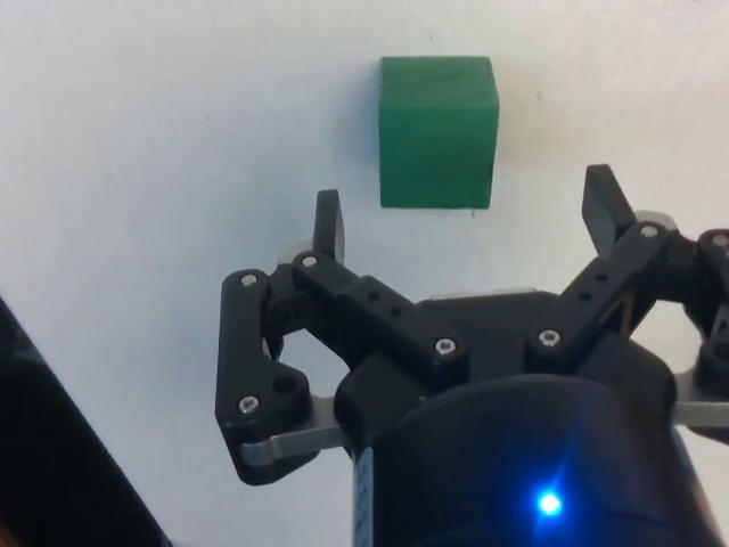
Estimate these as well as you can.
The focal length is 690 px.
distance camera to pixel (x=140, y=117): 34 centimeters.
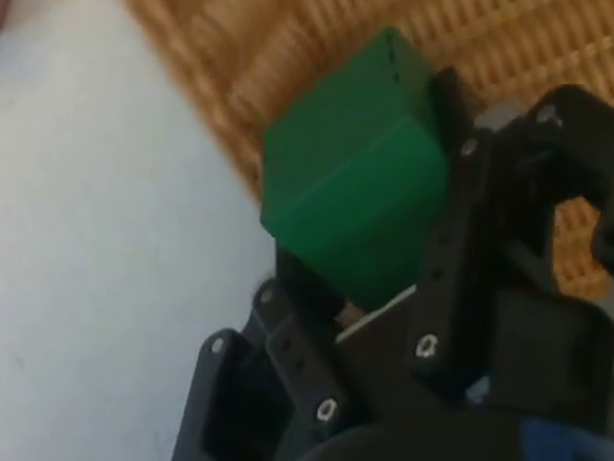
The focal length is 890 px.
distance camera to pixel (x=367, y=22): 31 centimeters.
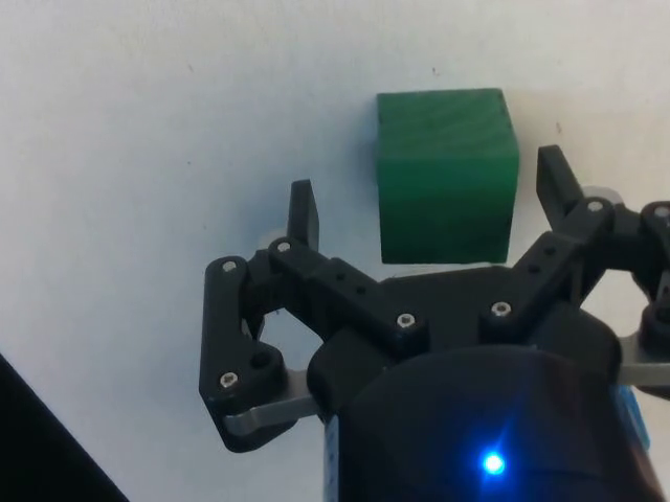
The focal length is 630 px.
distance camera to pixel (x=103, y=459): 46 centimeters.
